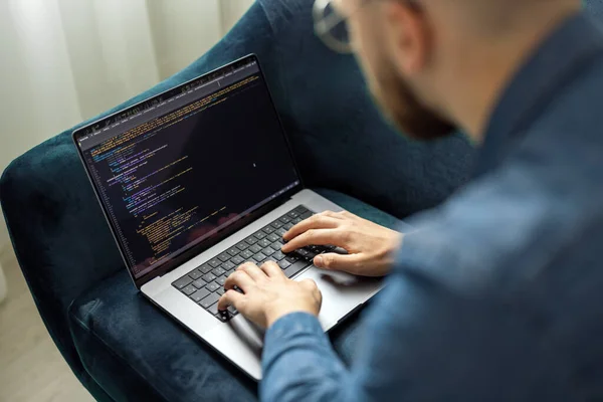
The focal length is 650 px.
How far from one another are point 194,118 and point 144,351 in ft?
1.23

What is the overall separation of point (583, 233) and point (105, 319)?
0.77m

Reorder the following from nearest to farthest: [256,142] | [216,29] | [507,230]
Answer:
[507,230]
[256,142]
[216,29]

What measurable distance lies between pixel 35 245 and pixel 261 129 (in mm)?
424

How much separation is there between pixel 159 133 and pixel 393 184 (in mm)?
458

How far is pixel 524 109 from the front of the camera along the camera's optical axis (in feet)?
1.79

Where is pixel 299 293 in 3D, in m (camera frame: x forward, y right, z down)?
(0.87, 0.00, 0.12)

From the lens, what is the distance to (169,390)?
0.92 m

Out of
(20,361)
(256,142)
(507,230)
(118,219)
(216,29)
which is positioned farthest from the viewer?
(216,29)

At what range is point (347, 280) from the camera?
1005 millimetres

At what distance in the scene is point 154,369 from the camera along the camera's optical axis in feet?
3.09

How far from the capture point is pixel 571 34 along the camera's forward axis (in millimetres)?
536

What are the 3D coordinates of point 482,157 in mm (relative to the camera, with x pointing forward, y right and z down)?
(634, 178, -43)

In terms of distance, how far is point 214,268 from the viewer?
3.43 feet

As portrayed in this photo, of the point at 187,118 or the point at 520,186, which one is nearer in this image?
the point at 520,186

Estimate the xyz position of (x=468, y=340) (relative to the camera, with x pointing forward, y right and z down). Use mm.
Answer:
(501, 130, 108)

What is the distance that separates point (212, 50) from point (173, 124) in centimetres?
24

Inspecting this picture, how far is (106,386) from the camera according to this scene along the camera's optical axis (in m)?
1.05

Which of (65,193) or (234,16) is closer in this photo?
(65,193)

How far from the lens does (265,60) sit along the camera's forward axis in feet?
3.97

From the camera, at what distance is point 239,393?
892 millimetres

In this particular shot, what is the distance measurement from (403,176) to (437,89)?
587mm

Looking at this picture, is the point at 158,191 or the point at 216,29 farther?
the point at 216,29
